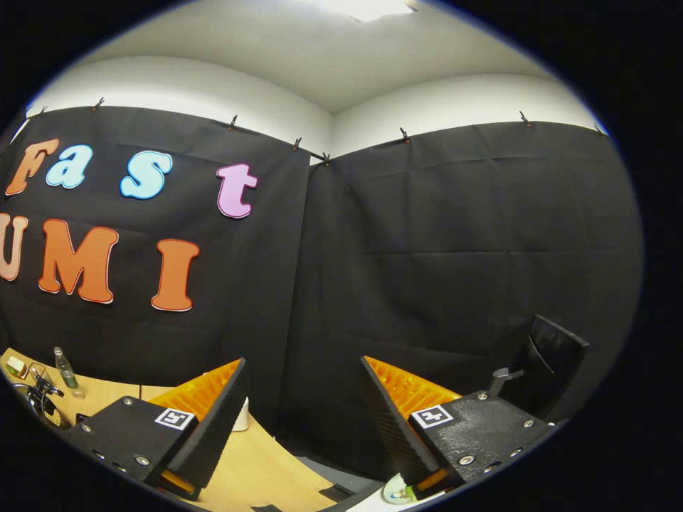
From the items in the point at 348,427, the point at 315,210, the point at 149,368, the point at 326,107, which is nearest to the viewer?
the point at 149,368

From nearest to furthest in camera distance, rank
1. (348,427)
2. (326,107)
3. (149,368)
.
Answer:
(149,368)
(348,427)
(326,107)

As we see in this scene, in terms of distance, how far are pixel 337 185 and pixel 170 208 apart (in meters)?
0.740

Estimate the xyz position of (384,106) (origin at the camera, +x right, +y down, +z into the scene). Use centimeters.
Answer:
(48.2, -157.0, 164.5)

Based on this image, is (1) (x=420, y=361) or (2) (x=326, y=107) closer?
(1) (x=420, y=361)

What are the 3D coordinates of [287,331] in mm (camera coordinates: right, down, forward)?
(-247, 409, 1001)

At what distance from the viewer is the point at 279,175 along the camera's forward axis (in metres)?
0.986

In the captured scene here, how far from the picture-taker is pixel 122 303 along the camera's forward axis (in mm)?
477

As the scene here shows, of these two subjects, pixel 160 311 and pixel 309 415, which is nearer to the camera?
pixel 160 311

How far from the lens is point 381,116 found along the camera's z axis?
5.430 feet

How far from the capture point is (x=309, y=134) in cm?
203.0

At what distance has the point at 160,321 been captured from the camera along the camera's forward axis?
22.64 inches

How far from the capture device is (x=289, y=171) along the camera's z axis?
3.367ft

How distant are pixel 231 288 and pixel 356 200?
65.6 cm

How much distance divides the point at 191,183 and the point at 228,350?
776 millimetres

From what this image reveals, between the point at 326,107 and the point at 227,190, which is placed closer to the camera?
the point at 227,190

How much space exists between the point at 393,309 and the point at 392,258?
0.201m

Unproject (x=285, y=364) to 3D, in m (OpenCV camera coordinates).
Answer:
(-0.257, 0.613, 0.976)

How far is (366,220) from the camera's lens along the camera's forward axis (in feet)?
2.898

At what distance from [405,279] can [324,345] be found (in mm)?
480

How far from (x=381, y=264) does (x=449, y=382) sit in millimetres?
529

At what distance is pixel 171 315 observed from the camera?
1.994 ft

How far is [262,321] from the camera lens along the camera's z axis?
2.901 feet
